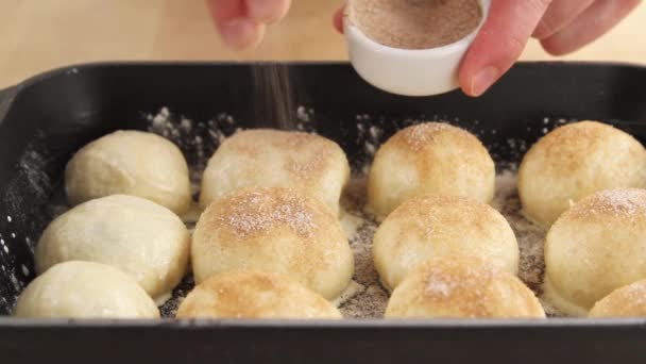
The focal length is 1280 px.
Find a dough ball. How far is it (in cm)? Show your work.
Pixel: (254, 297)
Edge pixels: (186, 297), (339, 312)
Span in the image = √((339 − 186)² + (312 − 297)²) = 154 px
Actual span ≈ 5.8 cm
Depth = focal length × actual span / span in the image = 1280 × 5.8 / 154 = 48.2 cm
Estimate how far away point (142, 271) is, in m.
0.536
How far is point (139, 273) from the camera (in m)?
0.535
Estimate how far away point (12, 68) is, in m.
0.686
